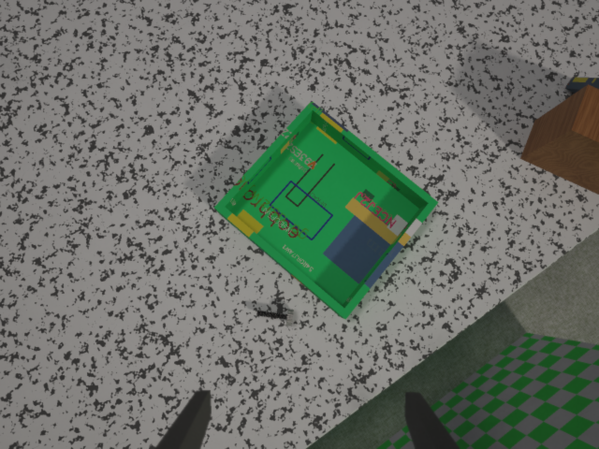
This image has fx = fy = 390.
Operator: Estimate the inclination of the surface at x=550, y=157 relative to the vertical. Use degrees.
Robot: 0
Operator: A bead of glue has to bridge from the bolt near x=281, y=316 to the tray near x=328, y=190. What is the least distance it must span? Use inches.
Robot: 0.8
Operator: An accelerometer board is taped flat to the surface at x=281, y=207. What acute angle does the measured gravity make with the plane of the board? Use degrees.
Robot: 90
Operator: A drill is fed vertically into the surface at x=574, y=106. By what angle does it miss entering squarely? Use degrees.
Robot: 90
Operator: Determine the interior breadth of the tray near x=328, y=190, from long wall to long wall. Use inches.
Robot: 4.6
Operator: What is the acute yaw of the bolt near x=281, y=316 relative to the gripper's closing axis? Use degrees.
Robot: 8
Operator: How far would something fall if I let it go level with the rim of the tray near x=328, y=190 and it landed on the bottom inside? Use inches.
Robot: 0.9
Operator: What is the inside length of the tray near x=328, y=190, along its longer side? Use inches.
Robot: 5.2
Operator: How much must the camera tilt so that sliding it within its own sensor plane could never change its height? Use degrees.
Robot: 10
